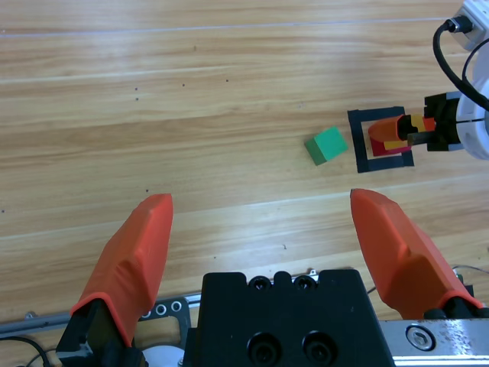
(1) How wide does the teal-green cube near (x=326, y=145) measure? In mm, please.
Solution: Probably around 38 millimeters.
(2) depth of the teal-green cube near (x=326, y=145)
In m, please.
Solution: Roughly 0.431 meters.
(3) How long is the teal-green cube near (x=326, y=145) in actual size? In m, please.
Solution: Approximately 0.054 meters.
